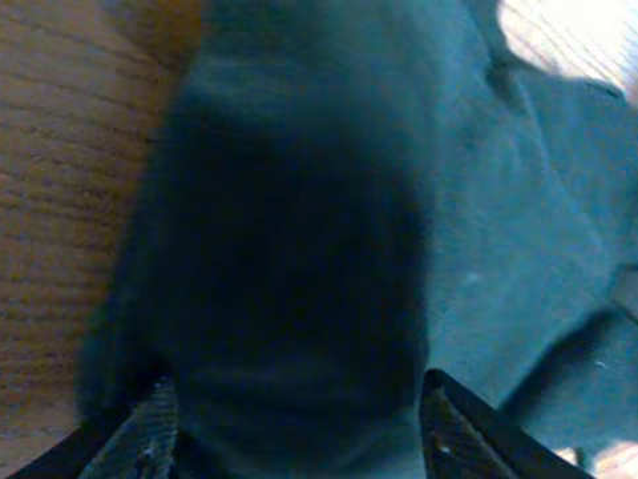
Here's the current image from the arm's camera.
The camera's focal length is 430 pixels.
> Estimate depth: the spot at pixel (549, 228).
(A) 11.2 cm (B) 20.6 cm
B
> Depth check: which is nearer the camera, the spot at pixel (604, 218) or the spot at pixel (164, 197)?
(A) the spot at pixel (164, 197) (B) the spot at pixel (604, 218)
A
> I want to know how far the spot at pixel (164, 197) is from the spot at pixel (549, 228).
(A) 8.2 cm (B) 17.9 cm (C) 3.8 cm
B
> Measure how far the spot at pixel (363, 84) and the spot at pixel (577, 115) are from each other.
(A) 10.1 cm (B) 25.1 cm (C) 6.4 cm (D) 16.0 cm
D
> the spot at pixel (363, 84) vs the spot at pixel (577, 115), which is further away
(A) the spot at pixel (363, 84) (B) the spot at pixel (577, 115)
B
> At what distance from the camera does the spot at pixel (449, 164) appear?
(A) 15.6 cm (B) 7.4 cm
A
